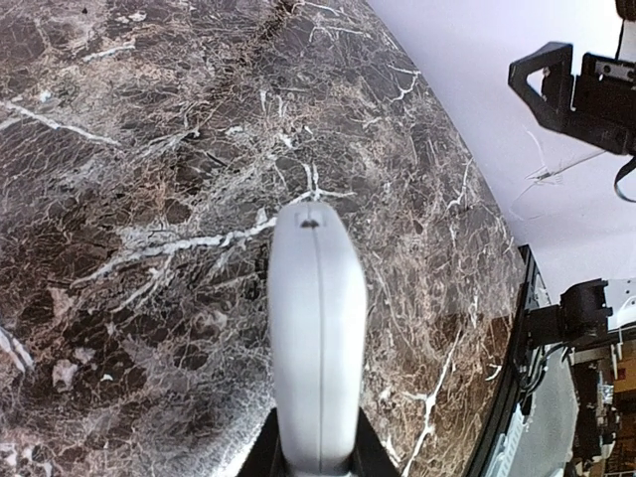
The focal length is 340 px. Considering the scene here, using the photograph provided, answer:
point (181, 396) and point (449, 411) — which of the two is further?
point (449, 411)

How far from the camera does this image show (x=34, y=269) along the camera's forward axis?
0.432 feet

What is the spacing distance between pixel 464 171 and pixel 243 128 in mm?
382

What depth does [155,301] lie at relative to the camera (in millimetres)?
169

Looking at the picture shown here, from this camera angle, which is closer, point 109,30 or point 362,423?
point 362,423

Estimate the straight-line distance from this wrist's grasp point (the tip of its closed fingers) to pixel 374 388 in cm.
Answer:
17.1

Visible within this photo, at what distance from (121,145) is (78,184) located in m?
0.04

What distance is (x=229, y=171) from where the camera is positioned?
0.732 ft

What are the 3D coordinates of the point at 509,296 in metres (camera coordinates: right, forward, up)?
(0.314, 0.469, -0.089)

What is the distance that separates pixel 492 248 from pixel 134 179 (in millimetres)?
483

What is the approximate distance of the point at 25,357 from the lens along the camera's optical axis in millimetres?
117

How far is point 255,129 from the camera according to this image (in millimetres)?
250

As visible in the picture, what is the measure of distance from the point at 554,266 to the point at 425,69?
49.8cm

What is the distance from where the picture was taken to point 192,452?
15.3cm

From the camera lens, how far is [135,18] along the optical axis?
20.7 centimetres

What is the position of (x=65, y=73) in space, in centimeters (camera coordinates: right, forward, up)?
(-15.8, 16.3, 10.8)

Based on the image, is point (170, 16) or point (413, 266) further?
point (413, 266)

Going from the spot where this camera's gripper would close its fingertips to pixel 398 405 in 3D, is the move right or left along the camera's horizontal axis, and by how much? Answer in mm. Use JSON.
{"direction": "right", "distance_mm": 72}

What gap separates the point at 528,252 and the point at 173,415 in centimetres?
69.2

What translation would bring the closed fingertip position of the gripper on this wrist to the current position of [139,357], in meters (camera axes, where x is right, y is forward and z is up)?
(-0.090, 0.062, -0.006)

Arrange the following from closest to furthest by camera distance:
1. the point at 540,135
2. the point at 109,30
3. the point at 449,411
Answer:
the point at 109,30
the point at 449,411
the point at 540,135

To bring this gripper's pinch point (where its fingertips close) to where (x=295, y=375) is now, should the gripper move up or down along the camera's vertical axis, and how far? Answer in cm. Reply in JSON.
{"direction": "up", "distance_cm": 3.1}

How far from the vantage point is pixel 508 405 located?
1.253ft

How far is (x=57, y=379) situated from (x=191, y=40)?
0.26 meters

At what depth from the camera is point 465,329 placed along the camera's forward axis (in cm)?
35.4

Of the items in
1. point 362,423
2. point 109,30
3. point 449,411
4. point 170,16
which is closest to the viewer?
point 362,423

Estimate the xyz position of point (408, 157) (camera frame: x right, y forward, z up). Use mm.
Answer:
(117, 382, 97)
